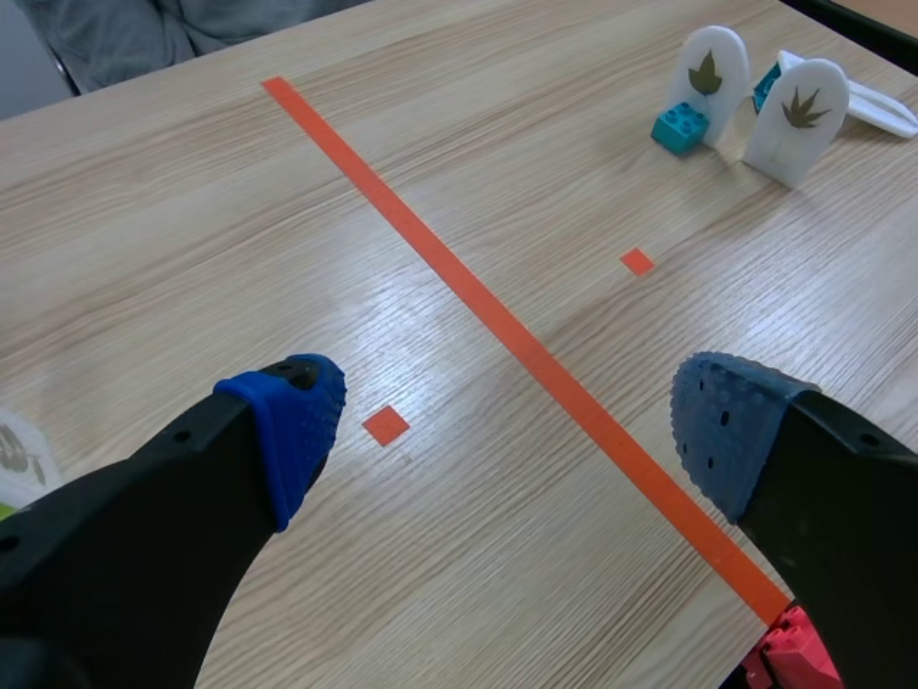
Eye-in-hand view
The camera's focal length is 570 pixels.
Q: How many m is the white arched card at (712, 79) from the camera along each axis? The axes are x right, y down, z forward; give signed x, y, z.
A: (0.198, -0.222, 0.447)
